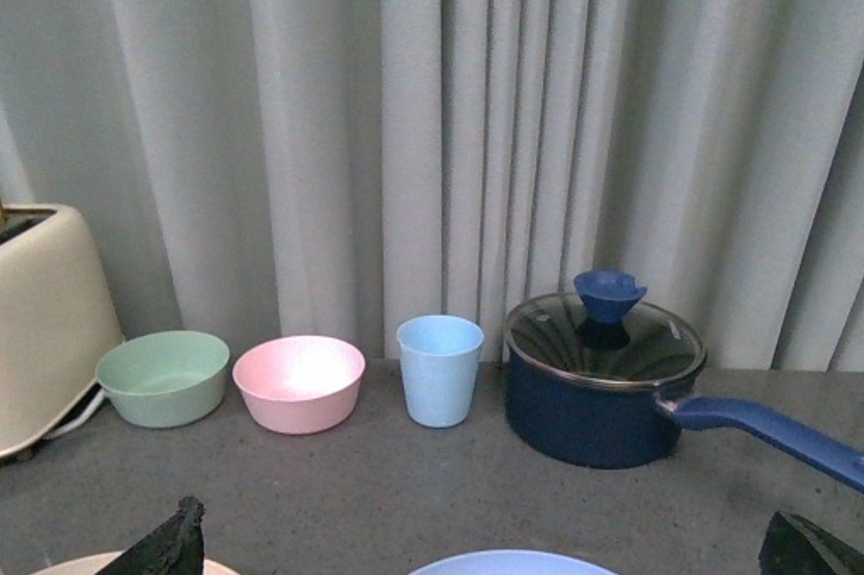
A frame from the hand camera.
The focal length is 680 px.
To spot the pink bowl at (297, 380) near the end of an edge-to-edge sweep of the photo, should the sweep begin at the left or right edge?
Right
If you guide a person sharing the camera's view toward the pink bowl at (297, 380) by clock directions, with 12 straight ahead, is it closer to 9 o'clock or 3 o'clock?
9 o'clock
